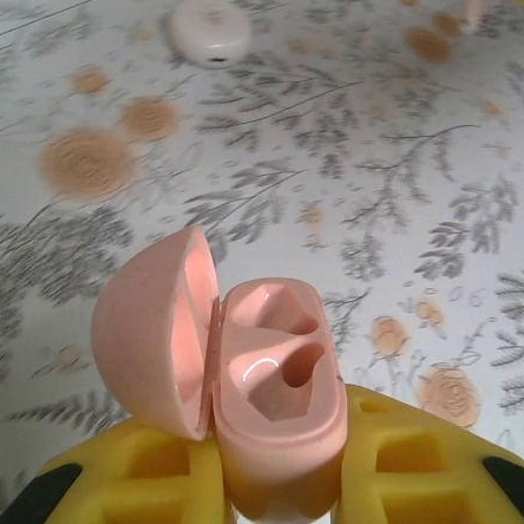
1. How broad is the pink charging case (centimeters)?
4.5 cm
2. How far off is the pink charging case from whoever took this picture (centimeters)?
6.3 cm
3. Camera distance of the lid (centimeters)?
6.2 cm
